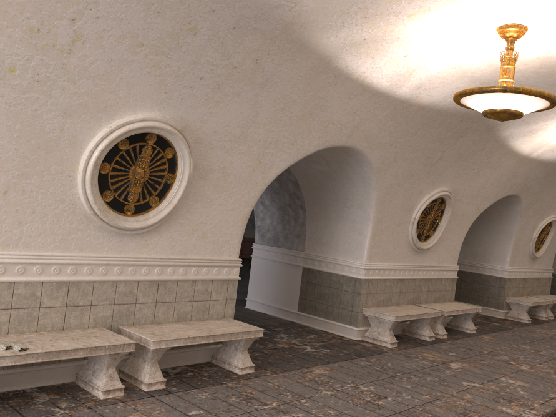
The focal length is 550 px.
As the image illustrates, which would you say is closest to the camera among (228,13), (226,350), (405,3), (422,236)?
(228,13)

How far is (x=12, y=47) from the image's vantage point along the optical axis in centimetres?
426

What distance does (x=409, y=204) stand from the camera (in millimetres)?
9226

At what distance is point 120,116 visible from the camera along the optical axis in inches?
203

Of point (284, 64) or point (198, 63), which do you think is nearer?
point (198, 63)

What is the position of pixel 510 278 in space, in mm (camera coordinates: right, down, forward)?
(5598, 1678, 13210)

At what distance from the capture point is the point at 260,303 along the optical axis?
10.3m

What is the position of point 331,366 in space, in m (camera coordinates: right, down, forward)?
(0.67, 2.00, 7.02)

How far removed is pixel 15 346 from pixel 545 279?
46.8ft

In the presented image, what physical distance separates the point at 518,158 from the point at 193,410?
314 inches

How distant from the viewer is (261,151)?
649 centimetres

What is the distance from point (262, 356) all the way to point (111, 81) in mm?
3939

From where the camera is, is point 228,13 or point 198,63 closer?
point 228,13

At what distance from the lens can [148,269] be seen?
5.91 metres

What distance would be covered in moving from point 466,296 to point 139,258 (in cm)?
1019

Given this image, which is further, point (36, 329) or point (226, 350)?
point (226, 350)

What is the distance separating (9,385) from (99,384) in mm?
767

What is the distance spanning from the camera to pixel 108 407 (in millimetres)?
4833

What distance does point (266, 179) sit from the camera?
679 cm

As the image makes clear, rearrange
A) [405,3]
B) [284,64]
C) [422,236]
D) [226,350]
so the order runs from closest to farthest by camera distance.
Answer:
[405,3], [284,64], [226,350], [422,236]

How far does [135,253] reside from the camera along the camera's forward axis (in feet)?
19.0

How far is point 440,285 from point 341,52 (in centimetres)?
632

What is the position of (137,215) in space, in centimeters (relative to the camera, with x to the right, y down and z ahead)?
(-144, 7, 570)
